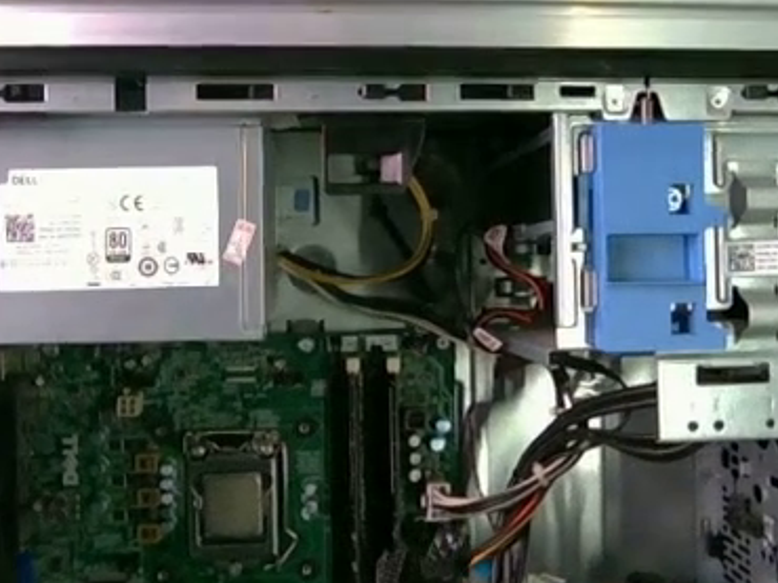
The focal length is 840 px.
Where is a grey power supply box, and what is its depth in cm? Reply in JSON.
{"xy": [87, 230], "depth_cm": 29.4}
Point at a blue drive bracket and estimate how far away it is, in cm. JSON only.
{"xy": [644, 211], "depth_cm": 29.7}
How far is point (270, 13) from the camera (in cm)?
45.7
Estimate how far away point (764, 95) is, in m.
0.303
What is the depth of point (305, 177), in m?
0.452
